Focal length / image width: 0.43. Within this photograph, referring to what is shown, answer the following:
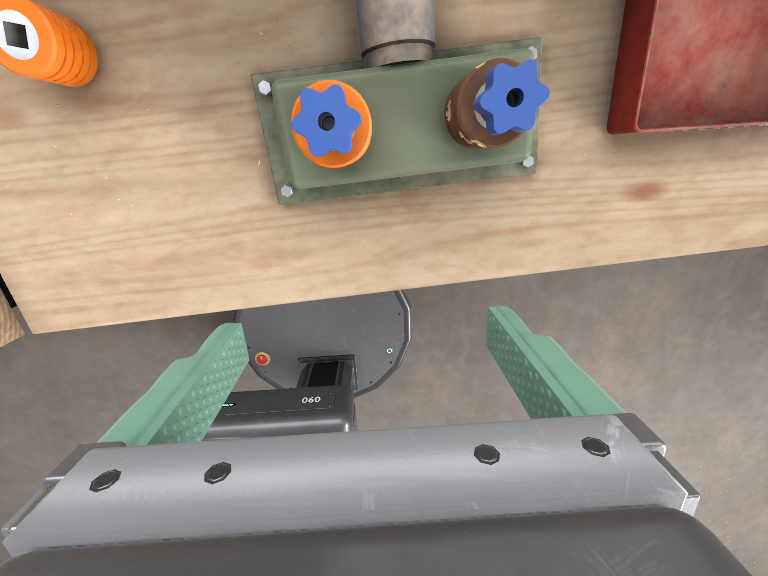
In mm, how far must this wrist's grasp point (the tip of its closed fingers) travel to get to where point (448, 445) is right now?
96

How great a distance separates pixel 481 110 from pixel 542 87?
0.125 feet

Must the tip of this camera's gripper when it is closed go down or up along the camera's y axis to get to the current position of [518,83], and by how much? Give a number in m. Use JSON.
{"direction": "up", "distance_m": 0.148}

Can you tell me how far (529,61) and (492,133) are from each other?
4.4 centimetres

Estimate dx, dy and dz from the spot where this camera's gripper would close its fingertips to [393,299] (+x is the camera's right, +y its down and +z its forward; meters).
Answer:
(0.036, 0.013, 0.886)

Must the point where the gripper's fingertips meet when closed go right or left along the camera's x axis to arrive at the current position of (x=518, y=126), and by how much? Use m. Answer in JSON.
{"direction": "right", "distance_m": 0.095}

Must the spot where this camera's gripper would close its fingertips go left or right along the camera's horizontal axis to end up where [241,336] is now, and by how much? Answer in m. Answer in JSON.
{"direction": "left", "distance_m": 0.056}

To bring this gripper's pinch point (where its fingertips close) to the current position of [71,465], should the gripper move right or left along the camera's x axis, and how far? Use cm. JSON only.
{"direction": "left", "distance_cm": 6.4}

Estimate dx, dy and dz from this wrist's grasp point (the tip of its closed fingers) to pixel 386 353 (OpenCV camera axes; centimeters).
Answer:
(1.6, 18.7, 95.1)

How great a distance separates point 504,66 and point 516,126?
3.5cm

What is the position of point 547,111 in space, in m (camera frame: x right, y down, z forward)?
(0.168, -0.182, 0.361)

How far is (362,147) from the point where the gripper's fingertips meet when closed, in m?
0.157

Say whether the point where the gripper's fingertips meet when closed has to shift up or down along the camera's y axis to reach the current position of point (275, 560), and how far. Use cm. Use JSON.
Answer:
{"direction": "down", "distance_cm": 1.8}

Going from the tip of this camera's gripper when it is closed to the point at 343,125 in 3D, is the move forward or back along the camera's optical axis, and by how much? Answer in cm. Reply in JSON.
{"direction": "forward", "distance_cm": 6.1}

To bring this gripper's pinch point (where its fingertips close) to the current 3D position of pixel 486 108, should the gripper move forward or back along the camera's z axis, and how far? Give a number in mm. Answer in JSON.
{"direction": "forward", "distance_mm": 60}

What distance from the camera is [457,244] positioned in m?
0.408

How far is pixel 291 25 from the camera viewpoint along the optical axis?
328 millimetres

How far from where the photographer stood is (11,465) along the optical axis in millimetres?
1540

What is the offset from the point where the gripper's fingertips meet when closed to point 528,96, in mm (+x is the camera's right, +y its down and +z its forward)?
(99, -142, 59)

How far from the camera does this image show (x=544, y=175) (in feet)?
1.260
